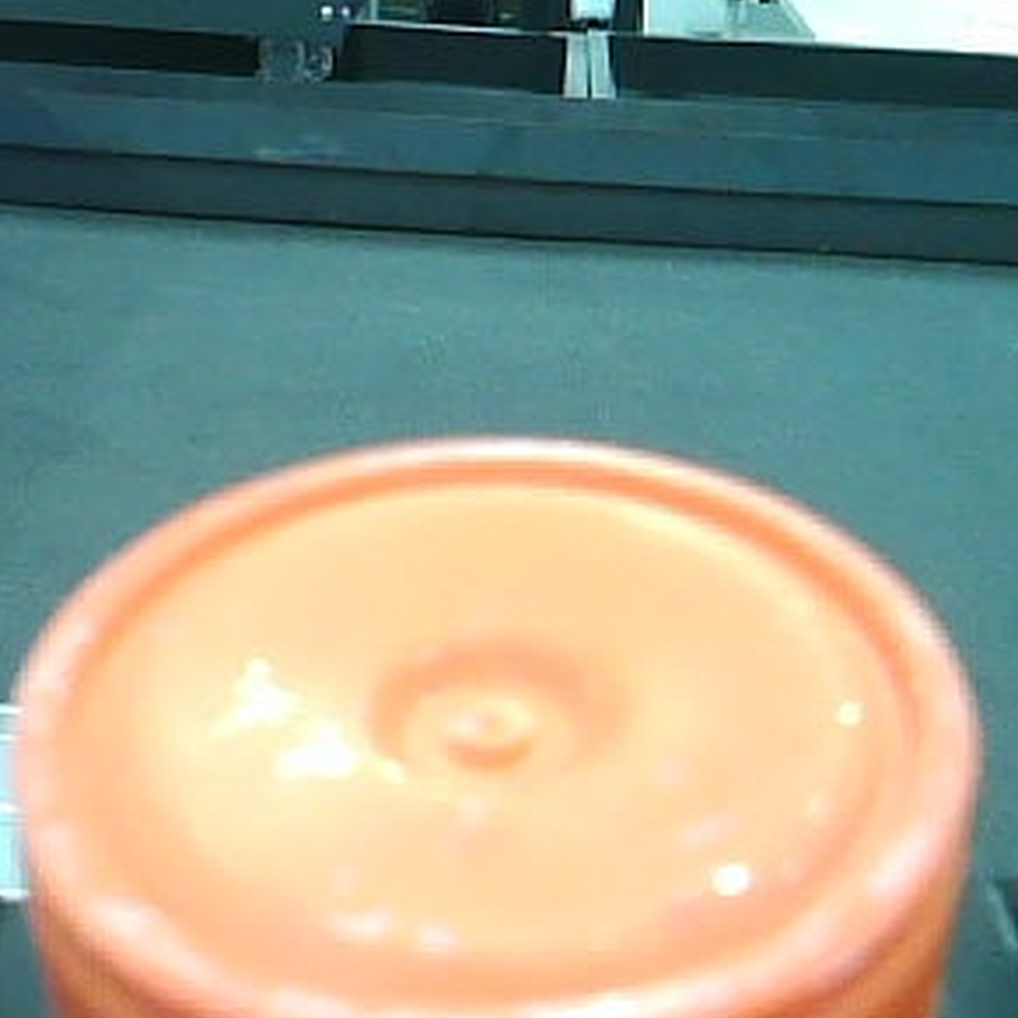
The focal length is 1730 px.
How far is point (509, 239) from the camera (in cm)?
118.2
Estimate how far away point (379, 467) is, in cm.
9.8
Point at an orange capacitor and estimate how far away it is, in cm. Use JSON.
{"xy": [495, 799], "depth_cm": 7.9}
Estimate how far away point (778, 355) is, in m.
0.994
